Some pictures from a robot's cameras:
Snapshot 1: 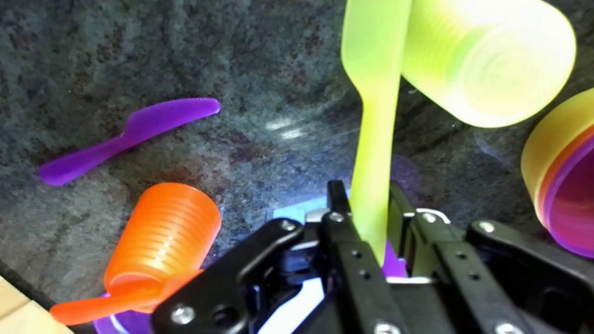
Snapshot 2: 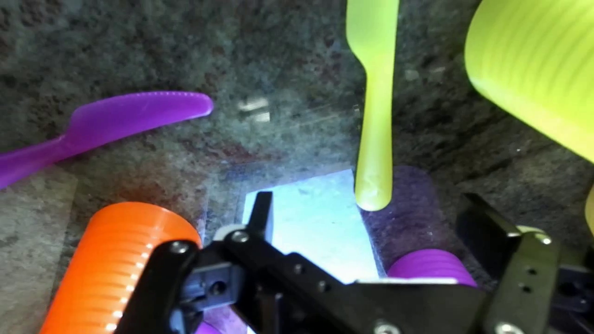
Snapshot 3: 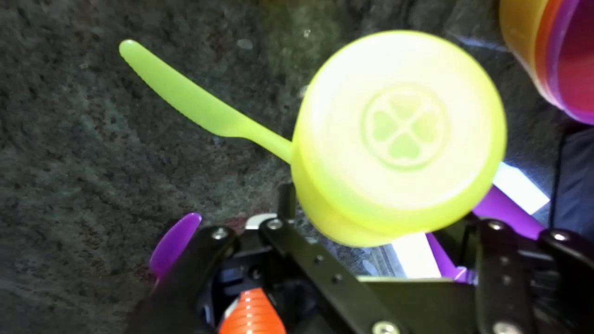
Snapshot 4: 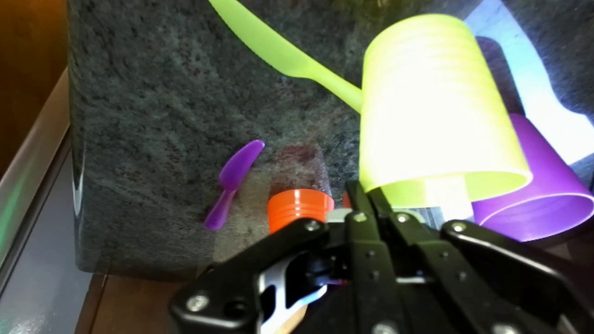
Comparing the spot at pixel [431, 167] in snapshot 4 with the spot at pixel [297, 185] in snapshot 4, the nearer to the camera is the spot at pixel [431, 167] in snapshot 4.
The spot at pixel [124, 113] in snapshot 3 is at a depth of 19.5 centimeters.
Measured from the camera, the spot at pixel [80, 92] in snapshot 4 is 24.6 centimeters away.
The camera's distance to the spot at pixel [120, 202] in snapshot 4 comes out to 37.2 centimeters.
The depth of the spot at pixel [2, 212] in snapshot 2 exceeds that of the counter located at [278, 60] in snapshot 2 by 5.6 centimeters.
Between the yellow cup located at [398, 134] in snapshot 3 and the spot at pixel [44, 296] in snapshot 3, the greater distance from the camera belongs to the spot at pixel [44, 296] in snapshot 3.
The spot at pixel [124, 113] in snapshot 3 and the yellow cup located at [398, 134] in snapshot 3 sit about 16.7 centimeters from each other.
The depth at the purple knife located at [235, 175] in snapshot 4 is 33.1 centimeters.
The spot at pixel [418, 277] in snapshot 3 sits 36.9 centimeters from the camera.
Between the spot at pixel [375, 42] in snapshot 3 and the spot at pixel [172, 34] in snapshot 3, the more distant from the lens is the spot at pixel [172, 34] in snapshot 3.
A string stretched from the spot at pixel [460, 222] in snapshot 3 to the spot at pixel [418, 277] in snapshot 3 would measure 26.5 centimeters.
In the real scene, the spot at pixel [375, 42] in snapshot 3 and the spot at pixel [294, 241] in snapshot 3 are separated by 6.4 centimeters, point to point.
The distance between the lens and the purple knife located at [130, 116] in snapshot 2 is 17.8 centimeters.
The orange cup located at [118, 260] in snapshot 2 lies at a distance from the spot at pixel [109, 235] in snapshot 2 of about 1.9 centimeters.
